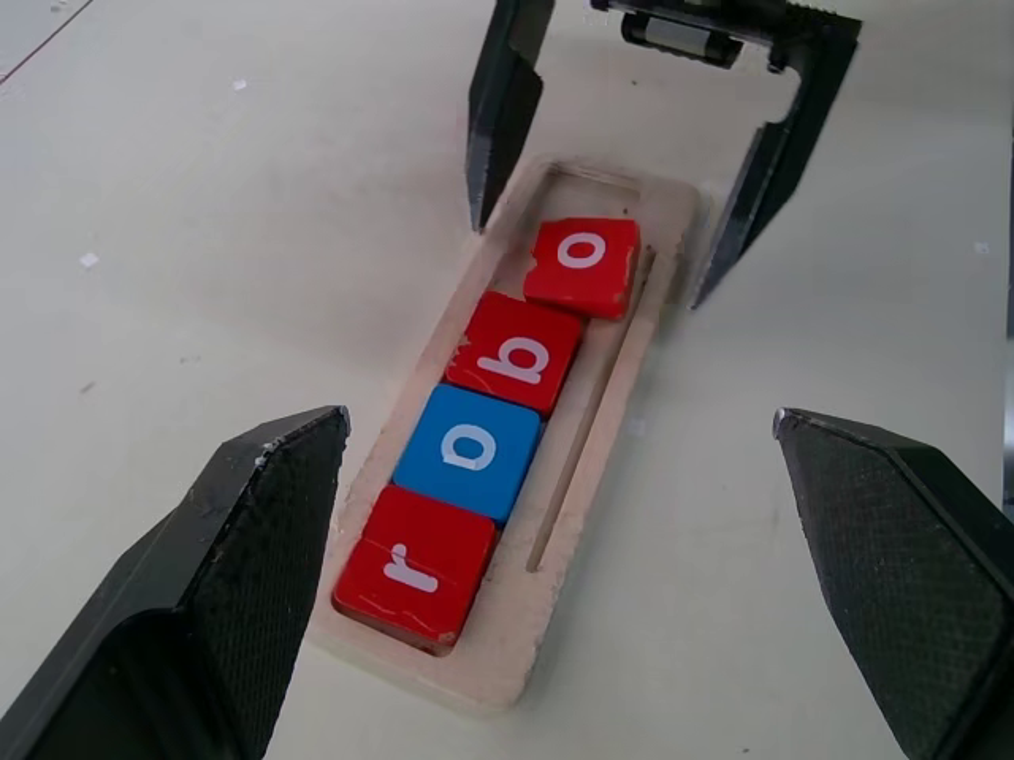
Question: What does the wooden tray measure across? Round it. Reply in plain English.
Answer: The real width of the wooden tray is roughly 6 centimeters.

Question: What width must the gripper clear to close on the blue block? Round it. Reply in plain English.
Answer: Edge to edge, the blue block spans 3 centimeters.

Question: Please tell me the depth of the blue block as seen from the camera. Round it. Reply in plain English.
Answer: The camera is separated from the blue block by 16 centimeters.

Question: Tell me how far into the scene the wooden tray sits, measured from the camera. Round it. Reply in plain English.
Answer: The wooden tray is at a depth of 14 centimeters.

